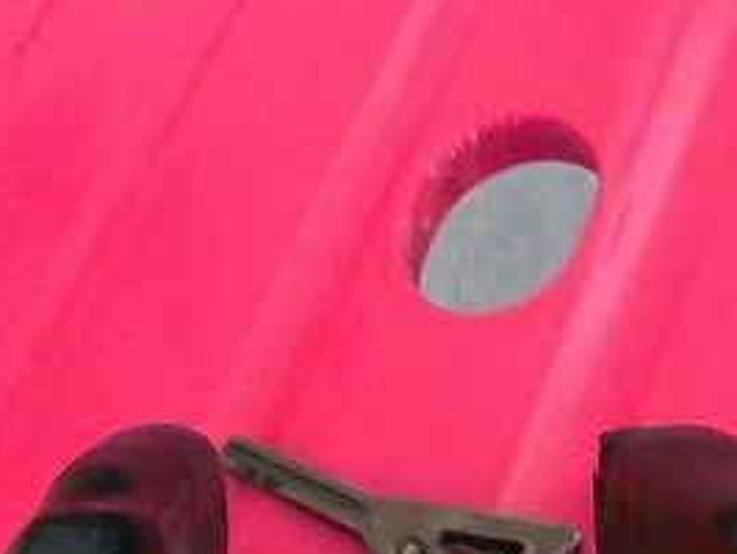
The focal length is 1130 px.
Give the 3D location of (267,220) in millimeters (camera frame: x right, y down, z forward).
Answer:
(-17, -9, 189)

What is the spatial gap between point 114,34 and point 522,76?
0.301 feet

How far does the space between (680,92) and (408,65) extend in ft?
0.159

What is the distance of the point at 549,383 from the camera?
150 mm

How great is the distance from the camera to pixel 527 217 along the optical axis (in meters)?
0.174

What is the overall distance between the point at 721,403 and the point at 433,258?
0.055m

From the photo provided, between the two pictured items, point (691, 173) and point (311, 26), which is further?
point (311, 26)

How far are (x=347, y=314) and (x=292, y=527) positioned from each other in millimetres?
35

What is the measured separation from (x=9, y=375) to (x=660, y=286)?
114 mm

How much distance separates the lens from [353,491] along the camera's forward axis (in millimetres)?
151

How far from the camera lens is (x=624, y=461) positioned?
101 mm

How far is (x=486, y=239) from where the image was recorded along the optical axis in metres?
0.176

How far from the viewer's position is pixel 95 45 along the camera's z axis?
232 millimetres

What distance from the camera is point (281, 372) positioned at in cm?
17.2

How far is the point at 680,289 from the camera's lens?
0.149 m

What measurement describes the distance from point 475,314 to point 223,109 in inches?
2.78

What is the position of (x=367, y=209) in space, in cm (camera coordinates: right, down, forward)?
(0.0, -1.0, 18.2)

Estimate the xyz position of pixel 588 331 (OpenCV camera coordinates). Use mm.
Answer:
(30, 8, 152)

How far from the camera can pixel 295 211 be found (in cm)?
18.8
